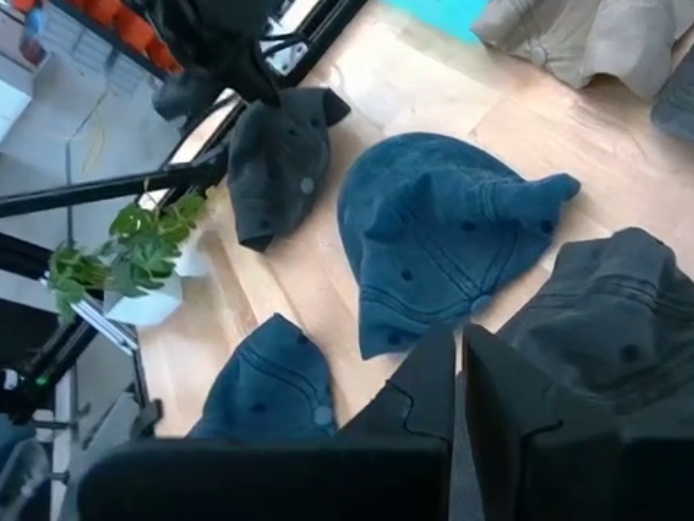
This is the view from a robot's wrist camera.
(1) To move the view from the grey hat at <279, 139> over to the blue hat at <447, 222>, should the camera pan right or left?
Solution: right
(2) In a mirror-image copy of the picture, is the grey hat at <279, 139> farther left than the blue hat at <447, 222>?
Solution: no
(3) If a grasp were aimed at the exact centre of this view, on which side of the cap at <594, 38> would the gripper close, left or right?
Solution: left
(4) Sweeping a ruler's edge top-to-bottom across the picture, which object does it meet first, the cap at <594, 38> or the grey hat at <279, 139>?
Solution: the cap
